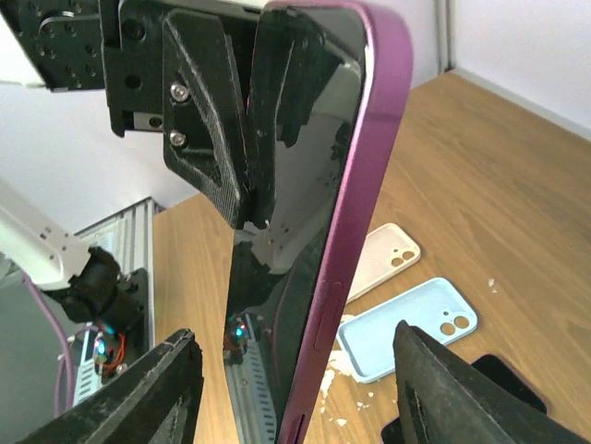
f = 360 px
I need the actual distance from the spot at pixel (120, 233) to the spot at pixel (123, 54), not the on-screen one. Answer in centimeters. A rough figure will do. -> 69cm
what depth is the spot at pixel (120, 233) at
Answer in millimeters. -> 755mm
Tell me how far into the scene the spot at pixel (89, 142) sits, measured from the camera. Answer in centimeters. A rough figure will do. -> 69cm
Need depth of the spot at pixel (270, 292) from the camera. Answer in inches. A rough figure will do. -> 4in
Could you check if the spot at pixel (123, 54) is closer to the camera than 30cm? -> yep
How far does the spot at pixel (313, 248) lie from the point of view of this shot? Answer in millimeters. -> 72mm
